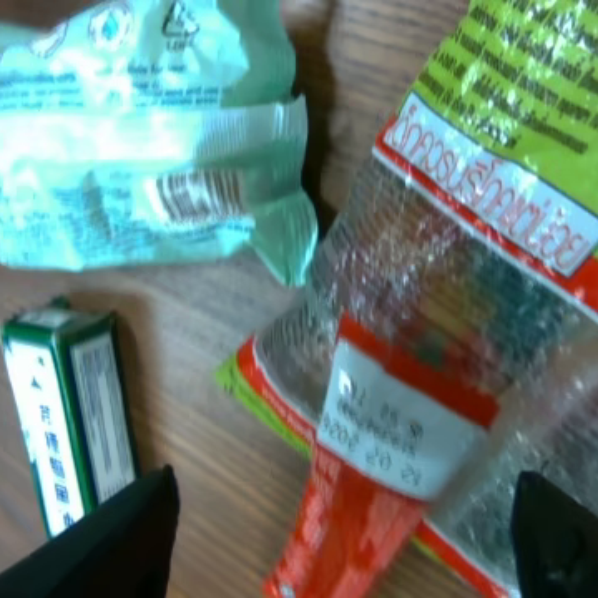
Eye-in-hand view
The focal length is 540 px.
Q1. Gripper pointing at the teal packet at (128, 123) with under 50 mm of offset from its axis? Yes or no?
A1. no

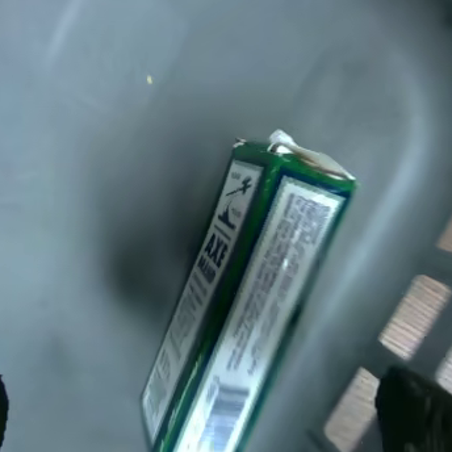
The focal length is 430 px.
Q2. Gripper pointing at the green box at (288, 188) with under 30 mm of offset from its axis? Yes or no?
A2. no

